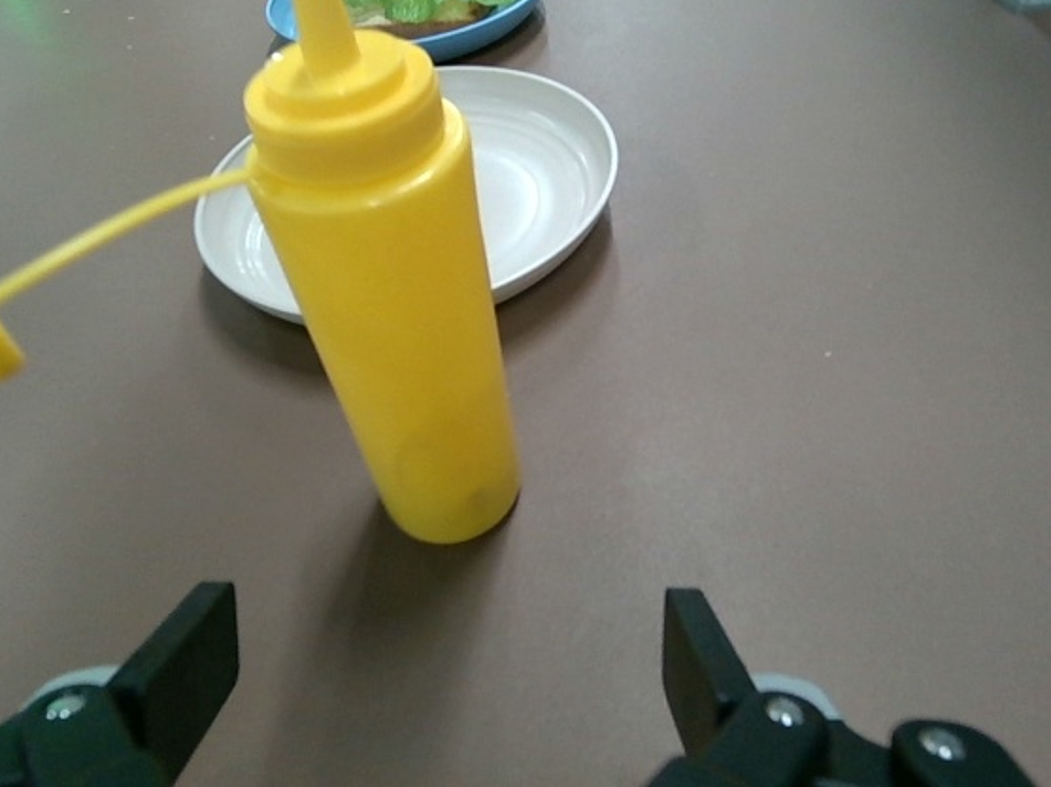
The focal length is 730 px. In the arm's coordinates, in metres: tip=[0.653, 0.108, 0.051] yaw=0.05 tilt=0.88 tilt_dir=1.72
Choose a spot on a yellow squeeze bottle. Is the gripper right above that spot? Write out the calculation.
Yellow squeeze bottle: at (359, 155)
Going straight down, the gripper lands at: (489, 685)
Offset right in the image ~ -0.004 m
Offset up in the image ~ 0.047 m
Image right, in the arm's axes = (cos(yaw), sin(yaw)) = (cos(0.05), sin(0.05)) = (0.999, 0.050)
Image up, in the arm's axes = (-sin(yaw), cos(yaw)) = (-0.050, 0.999)
Move = offset right * image right + offset up * image up = -0.004 * (0.999, 0.050) + 0.047 * (-0.050, 0.999) = (-0.006, 0.047) m
New position = tip + move = (0.653, 0.108) + (-0.006, 0.047) = (0.647, 0.155) m
Length of the move = sqrt((-0.006)**2 + 0.047**2) = 0.047 m
Lined up (within 0.02 m)? 0.047 >= 0.02, so no
